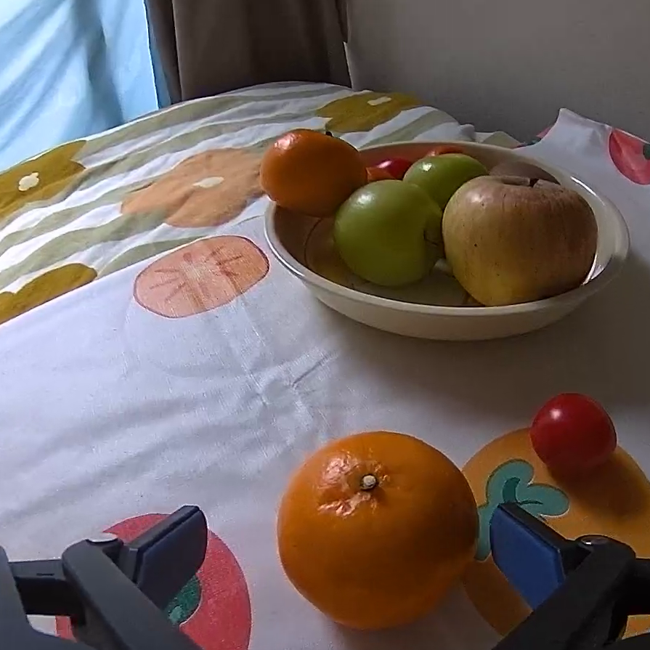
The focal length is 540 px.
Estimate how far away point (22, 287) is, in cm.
66.2
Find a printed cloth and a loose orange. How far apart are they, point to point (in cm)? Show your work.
Printed cloth: pixel (82, 396), depth ≈ 24.9 cm
Loose orange: pixel (376, 529), depth ≈ 13.1 cm
Offset in the image plane ≈ 14.4 cm
Depth offset = 24.9 - 13.1 = 11.8 cm
Total distance = √(offset in the image plane² + depth offset²) = √(14.4² + 11.8²) = 18.6 cm
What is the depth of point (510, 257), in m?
0.22
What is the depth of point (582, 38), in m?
0.75
